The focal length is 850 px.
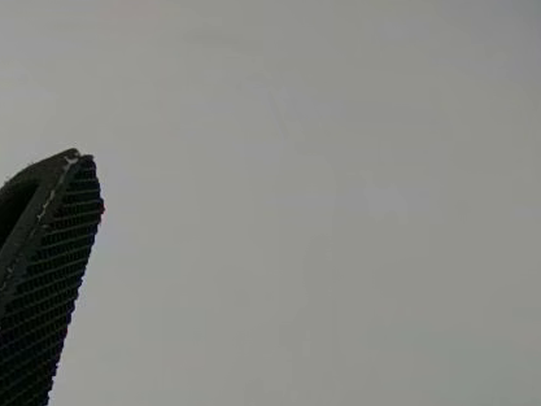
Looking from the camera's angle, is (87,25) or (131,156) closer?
(131,156)

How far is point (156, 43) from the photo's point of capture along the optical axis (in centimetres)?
43.3

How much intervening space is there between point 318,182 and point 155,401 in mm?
123

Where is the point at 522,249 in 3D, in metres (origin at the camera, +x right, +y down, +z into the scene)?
(0.097, 0.018, 0.316)

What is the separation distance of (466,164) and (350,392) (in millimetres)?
135

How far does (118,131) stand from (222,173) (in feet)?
0.18

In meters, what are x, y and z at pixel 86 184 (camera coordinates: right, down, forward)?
(-0.027, -0.003, 0.127)

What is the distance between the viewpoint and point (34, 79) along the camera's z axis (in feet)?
1.32

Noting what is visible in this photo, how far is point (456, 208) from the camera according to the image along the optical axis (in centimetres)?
33.5

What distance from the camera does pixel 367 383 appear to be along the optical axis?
0.876 ft

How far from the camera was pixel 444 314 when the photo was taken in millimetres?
290

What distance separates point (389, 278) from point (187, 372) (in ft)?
0.27

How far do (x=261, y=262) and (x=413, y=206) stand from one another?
69mm

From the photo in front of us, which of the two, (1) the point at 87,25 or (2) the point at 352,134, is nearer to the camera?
(2) the point at 352,134

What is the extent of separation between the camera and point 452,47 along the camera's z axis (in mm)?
439

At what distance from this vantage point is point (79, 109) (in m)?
0.39

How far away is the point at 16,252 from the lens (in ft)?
0.35

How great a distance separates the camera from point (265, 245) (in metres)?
0.32

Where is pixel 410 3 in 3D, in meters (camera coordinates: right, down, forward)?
(0.081, -0.114, 0.476)

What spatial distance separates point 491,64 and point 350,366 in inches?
8.48
